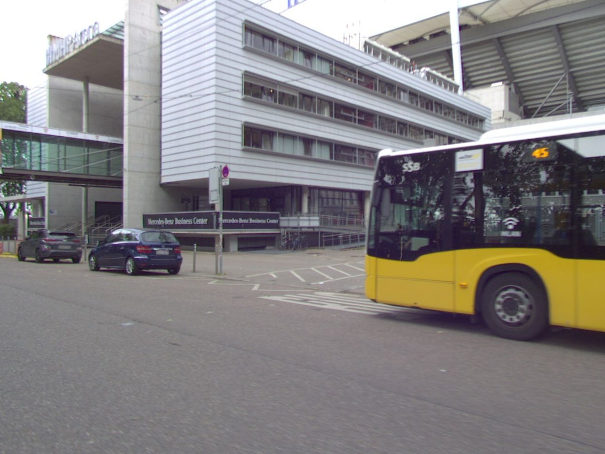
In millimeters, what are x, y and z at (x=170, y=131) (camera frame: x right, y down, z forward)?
(-8164, -5775, 29953)

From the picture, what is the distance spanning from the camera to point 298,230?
29.2m

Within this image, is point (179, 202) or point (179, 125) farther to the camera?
point (179, 202)

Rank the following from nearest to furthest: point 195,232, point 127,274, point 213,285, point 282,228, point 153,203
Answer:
point 213,285, point 127,274, point 195,232, point 282,228, point 153,203

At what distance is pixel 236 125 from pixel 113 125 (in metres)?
23.2

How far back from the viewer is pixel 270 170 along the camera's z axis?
29.6 m

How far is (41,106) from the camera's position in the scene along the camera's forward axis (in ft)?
151

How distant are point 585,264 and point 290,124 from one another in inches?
1032

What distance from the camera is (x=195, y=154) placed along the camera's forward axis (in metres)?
28.1

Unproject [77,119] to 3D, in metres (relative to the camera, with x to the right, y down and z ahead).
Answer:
(-20.01, -9.36, 43.53)

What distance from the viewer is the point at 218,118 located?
87.9 feet

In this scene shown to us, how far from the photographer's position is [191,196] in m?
35.2

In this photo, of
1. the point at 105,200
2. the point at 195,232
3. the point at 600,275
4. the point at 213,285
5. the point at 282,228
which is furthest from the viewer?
the point at 105,200

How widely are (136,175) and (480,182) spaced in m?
28.3

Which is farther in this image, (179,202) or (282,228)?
(179,202)

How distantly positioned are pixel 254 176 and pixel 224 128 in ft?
10.9

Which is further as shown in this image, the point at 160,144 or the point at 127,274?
the point at 160,144

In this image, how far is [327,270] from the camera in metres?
17.4

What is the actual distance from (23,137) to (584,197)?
127 ft

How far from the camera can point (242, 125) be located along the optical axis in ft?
91.6

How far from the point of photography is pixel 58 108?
4238 cm

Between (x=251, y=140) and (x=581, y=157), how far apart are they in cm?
2638

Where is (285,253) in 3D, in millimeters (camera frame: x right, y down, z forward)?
(-971, 1489, 27905)
